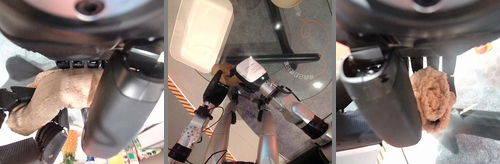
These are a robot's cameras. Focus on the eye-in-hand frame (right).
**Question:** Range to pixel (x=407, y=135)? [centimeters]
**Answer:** About 8.3 centimeters from the camera.

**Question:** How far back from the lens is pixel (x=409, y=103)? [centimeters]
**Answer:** Pixel (x=409, y=103) sits about 7.3 centimeters away.

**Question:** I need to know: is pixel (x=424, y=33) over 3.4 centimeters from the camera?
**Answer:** yes

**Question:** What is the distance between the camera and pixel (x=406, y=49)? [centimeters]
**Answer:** Somewhere near 6.6 centimeters.

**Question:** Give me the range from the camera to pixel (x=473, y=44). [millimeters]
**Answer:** That's 57 millimeters.

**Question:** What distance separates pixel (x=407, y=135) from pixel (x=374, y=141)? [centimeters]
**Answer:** It's about 11.9 centimeters.

